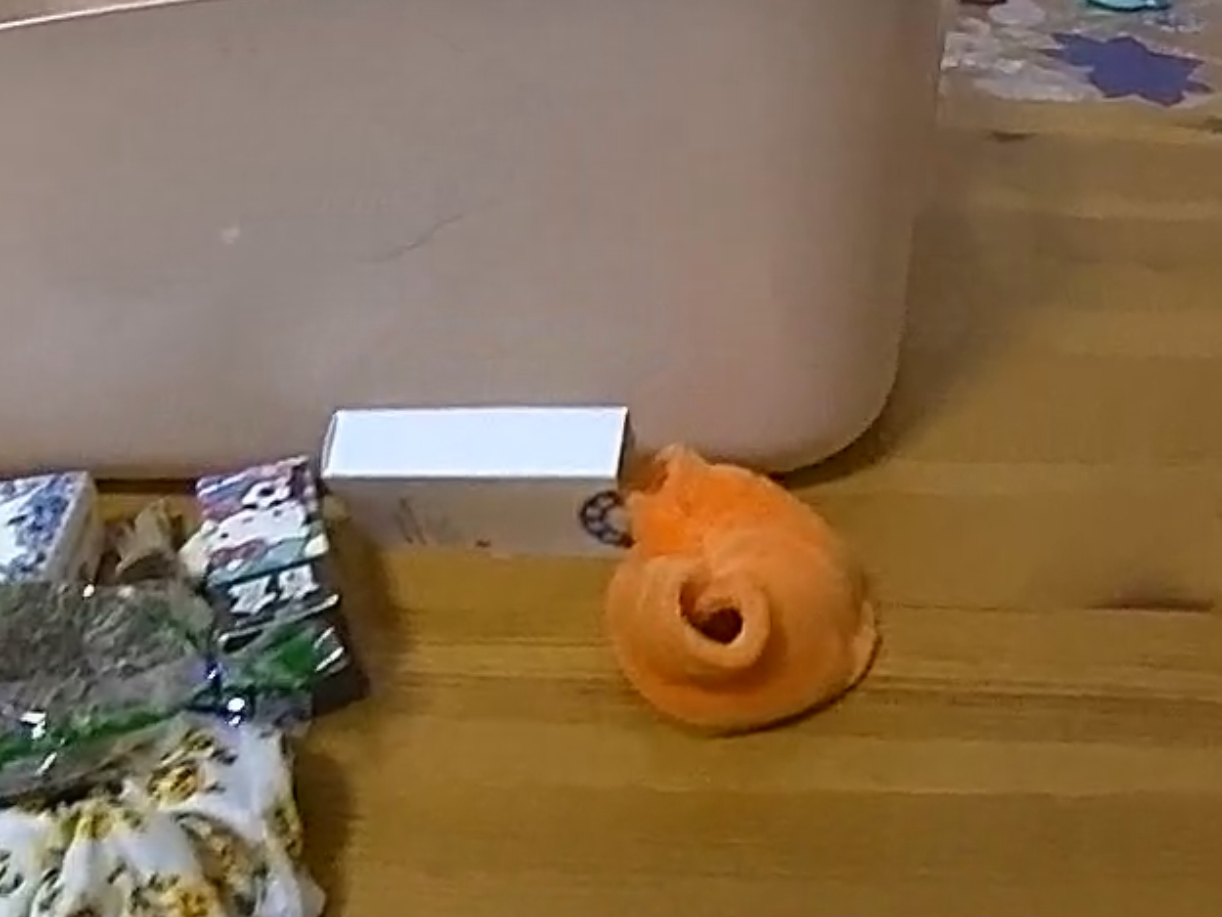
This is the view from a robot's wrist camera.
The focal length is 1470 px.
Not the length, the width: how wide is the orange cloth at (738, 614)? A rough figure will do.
5 cm
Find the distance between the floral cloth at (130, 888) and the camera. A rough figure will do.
20 cm
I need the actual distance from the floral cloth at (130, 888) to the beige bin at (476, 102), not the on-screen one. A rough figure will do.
14 cm
